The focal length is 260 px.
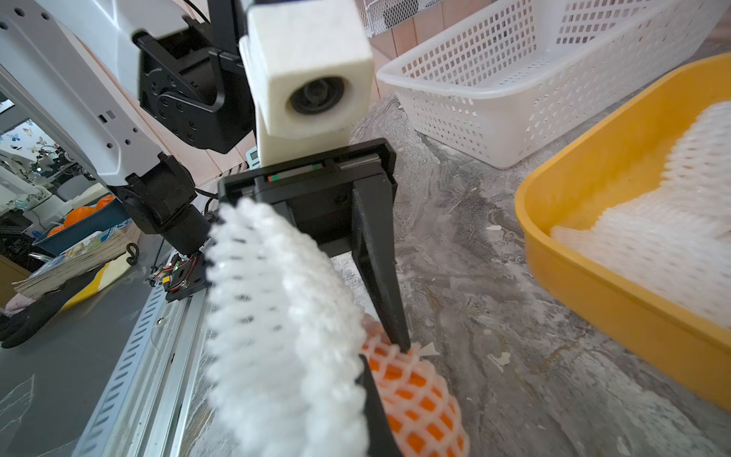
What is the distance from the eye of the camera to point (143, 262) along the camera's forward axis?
0.49 metres

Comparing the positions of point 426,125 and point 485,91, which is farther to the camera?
point 426,125

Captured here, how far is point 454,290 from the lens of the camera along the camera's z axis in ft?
0.73

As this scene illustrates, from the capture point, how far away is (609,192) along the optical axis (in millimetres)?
223

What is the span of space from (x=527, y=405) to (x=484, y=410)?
0.98 inches

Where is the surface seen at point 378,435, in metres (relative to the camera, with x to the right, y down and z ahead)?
(0.007, 0.047, 0.061)

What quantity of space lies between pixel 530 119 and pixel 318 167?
23.2cm

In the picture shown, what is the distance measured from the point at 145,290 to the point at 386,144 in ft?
1.54

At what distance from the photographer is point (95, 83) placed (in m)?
0.27

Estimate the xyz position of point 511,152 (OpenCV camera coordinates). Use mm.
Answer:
(174, -74, 276)

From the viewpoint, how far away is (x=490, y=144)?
0.28 metres

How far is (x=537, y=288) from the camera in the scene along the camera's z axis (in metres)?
0.20

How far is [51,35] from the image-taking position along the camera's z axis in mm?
238

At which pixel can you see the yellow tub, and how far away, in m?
(594, 308), 0.152 m

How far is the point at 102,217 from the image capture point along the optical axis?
635 mm

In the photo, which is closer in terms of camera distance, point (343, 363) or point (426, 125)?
point (343, 363)

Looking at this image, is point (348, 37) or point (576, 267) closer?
point (348, 37)

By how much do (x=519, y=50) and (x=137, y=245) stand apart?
2.724 feet
